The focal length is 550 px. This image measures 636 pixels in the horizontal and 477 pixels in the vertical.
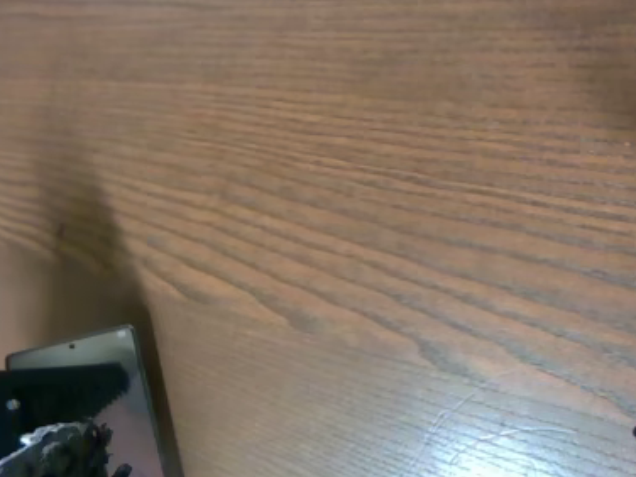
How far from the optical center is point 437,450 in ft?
0.87

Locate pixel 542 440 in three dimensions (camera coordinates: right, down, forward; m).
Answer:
(0.102, 0.092, 0.239)

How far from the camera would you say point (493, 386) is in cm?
25.3

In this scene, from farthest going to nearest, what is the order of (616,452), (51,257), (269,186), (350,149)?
(51,257), (269,186), (350,149), (616,452)

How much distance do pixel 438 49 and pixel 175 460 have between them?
298mm

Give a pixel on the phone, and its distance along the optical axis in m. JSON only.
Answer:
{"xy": [144, 459], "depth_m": 0.358}

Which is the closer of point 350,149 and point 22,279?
point 350,149

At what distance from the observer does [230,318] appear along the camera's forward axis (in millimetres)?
342

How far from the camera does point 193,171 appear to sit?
36.9cm

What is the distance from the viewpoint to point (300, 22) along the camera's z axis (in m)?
0.33

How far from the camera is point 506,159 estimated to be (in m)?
0.26

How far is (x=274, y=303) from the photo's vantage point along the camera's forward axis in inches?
12.81

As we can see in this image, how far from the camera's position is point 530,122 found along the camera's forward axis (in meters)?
0.25

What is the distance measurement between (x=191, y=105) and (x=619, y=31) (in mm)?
258

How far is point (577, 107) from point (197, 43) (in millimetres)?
249

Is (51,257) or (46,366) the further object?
(51,257)

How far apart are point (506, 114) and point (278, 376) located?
190mm

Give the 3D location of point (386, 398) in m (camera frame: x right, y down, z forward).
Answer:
(0.036, 0.083, 0.282)
